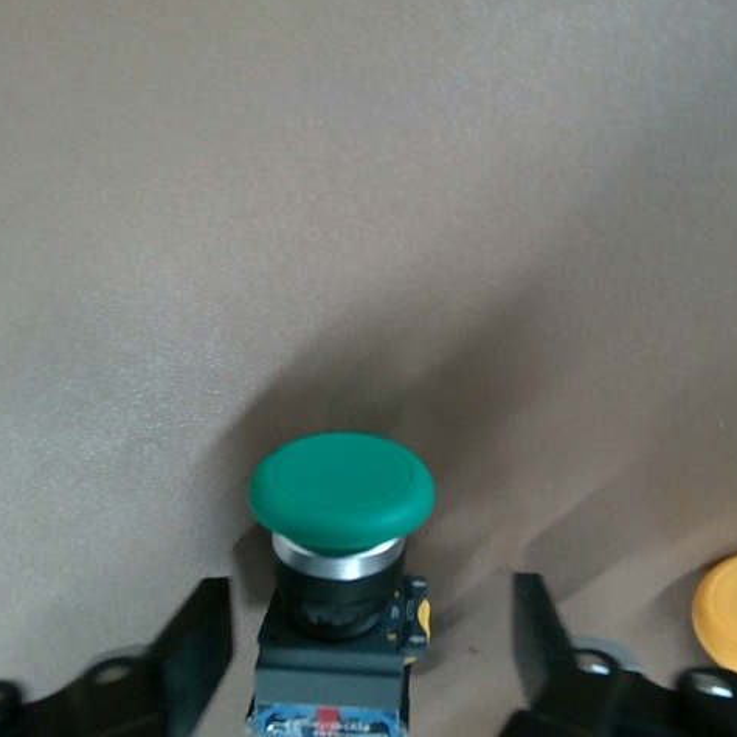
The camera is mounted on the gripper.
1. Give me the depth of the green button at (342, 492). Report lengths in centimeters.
The depth is 12.0 cm.
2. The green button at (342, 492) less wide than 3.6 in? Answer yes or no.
yes
